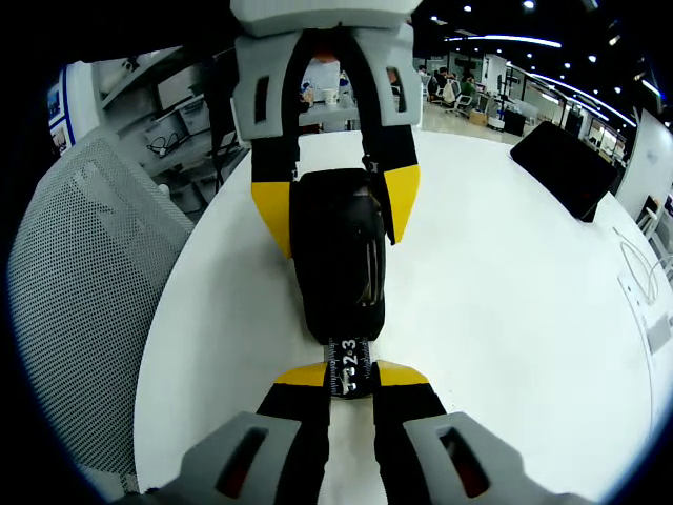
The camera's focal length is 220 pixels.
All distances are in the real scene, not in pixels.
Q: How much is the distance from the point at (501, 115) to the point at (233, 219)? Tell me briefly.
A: Close to 209.1 in.
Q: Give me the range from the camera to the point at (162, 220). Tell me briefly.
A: The depth is 8.0 in.
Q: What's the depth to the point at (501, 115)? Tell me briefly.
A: Its depth is about 121.5 in.
